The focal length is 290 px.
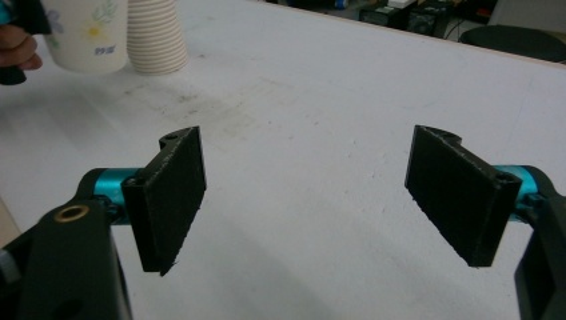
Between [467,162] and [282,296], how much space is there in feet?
0.385

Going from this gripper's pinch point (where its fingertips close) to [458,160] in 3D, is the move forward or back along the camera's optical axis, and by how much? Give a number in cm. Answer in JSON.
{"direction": "back", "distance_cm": 2.5}

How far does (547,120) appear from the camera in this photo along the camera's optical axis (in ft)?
0.876

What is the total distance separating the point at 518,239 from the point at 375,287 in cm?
9.9

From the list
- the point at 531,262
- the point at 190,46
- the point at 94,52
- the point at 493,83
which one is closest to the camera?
the point at 531,262

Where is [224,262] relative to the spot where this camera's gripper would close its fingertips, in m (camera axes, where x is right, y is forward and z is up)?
(-0.043, 0.061, -0.053)

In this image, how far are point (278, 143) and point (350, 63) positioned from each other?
0.602 ft

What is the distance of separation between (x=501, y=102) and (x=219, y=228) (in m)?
0.303

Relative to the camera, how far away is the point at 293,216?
197 millimetres

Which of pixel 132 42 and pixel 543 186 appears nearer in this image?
pixel 543 186

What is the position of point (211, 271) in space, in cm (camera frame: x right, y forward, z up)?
(-4.1, 16.9, -6.5)

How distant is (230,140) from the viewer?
260 millimetres

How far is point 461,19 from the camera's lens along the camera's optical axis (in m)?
2.090

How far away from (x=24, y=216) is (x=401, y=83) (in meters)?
0.365

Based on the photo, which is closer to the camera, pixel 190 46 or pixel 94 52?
pixel 94 52

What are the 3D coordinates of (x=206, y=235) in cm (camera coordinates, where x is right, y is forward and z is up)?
(-4.9, 18.8, -4.8)

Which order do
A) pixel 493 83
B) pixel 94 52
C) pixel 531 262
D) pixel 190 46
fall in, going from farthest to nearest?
pixel 190 46 > pixel 493 83 > pixel 94 52 > pixel 531 262

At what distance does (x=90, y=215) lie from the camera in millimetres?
65

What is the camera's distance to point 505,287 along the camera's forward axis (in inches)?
6.19

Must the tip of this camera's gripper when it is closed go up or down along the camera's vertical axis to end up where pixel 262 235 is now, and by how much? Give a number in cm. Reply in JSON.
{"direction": "down", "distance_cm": 4.0}

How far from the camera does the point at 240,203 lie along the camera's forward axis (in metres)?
0.207

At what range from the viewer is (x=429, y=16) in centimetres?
146.8

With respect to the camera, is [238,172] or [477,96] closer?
[238,172]

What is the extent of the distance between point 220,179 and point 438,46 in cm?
36.8

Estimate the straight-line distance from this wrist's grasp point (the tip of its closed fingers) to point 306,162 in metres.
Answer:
0.124

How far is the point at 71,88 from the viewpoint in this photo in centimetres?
34.3

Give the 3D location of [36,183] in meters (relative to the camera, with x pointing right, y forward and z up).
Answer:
(-0.194, 0.227, -0.018)
